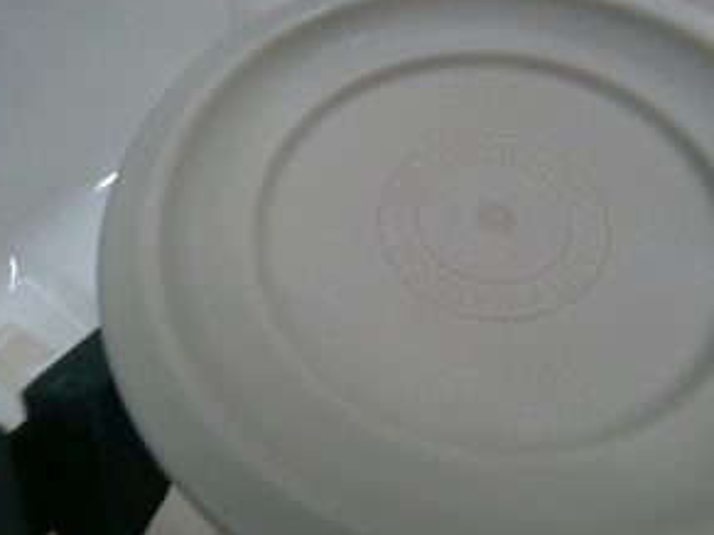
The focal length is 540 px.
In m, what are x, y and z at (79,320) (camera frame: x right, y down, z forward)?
(-0.074, 0.014, 0.151)

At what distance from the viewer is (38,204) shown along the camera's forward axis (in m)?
0.16

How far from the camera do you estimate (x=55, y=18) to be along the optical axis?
14.7 centimetres

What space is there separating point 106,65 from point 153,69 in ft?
0.05

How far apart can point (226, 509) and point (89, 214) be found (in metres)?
0.14

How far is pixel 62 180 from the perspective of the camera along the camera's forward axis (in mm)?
164

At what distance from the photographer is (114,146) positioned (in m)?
0.17

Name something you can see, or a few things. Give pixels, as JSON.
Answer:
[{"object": "lid", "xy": [504, 251]}]

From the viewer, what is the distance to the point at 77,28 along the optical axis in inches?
5.97

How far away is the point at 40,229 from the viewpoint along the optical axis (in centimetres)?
16.2

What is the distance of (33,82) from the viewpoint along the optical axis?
14.8cm

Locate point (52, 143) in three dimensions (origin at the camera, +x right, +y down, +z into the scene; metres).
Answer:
(-0.085, -0.035, 0.158)

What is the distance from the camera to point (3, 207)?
153 millimetres
